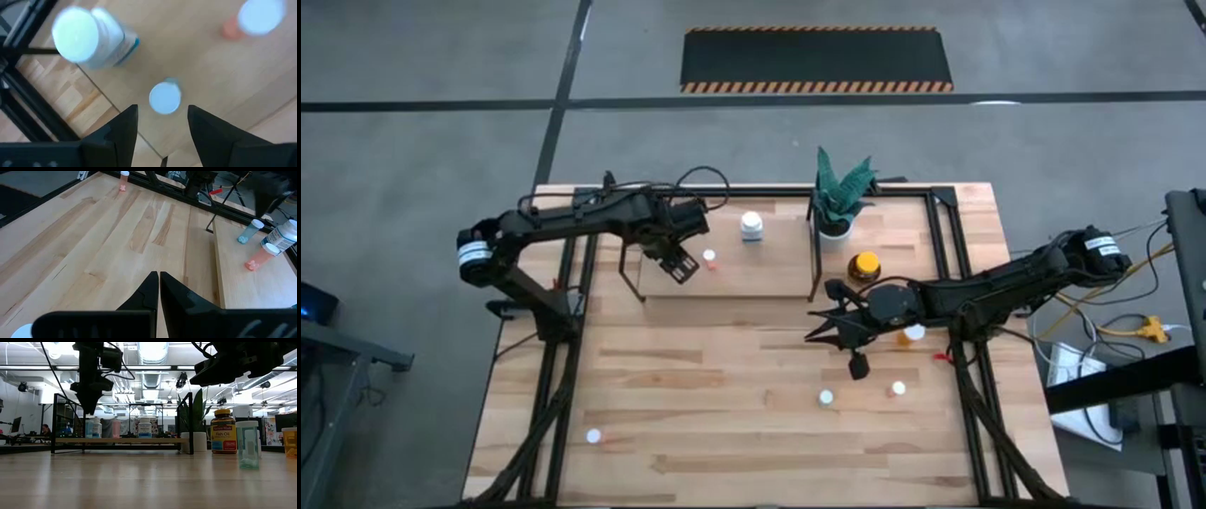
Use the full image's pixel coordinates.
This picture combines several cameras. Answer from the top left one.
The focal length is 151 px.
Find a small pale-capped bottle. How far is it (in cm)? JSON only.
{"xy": [165, 97], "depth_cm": 13.0}
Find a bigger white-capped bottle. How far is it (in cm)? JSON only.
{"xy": [90, 37], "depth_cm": 10.9}
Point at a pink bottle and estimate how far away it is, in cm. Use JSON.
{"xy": [253, 21], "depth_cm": 10.7}
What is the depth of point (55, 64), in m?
0.273
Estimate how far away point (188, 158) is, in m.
0.255
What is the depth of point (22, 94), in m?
0.283
